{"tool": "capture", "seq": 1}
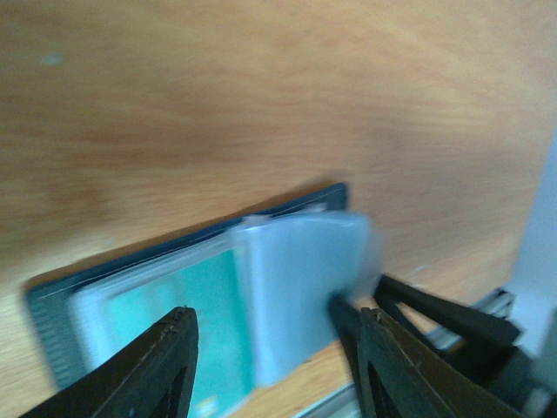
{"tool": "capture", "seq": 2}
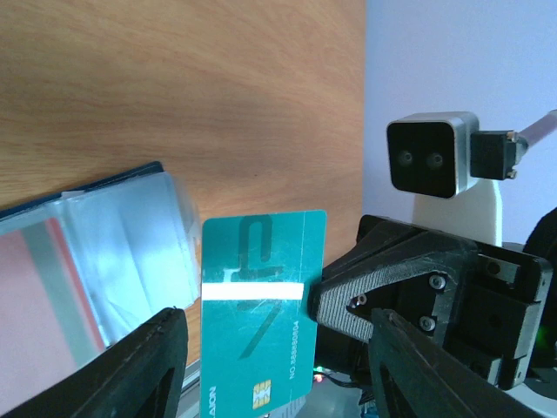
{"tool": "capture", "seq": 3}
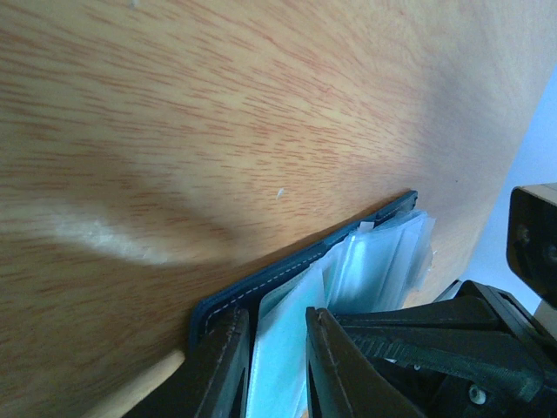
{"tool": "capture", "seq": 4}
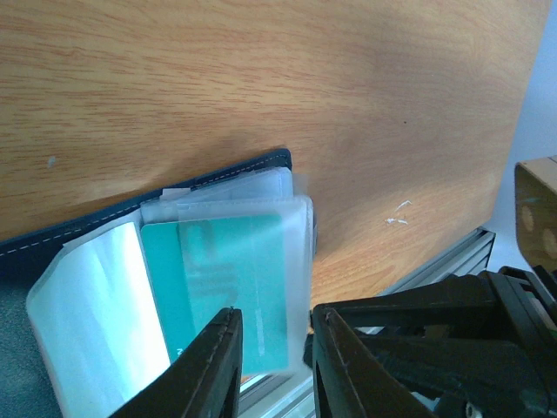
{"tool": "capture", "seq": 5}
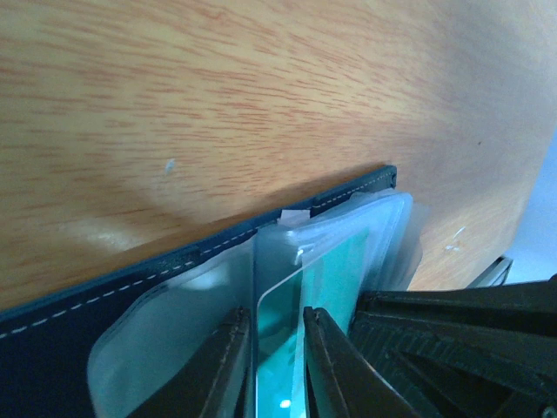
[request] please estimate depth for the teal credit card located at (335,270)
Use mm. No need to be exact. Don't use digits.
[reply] one hundred nine millimetres
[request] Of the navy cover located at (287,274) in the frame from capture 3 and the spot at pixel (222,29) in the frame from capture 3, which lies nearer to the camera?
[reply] the spot at pixel (222,29) in the frame from capture 3
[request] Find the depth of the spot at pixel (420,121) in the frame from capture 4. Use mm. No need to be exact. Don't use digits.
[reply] two hundred eighty-one millimetres
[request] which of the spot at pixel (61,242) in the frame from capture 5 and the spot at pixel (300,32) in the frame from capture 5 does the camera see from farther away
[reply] the spot at pixel (300,32) in the frame from capture 5
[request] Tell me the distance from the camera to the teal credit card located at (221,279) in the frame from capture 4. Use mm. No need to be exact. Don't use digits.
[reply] one hundred thirty-one millimetres
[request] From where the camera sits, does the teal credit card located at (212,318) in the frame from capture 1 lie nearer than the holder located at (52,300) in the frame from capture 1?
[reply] nope
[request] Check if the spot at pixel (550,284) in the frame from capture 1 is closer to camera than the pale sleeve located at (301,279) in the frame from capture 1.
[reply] nope
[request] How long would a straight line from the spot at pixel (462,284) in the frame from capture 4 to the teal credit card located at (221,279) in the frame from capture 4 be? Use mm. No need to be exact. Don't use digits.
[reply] one hundred seven millimetres
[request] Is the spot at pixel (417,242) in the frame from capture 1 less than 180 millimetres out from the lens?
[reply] nope
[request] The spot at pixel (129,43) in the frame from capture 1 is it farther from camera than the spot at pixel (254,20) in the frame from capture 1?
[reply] nope
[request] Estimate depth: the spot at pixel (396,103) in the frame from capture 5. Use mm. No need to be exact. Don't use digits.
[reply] one hundred thirty-six millimetres
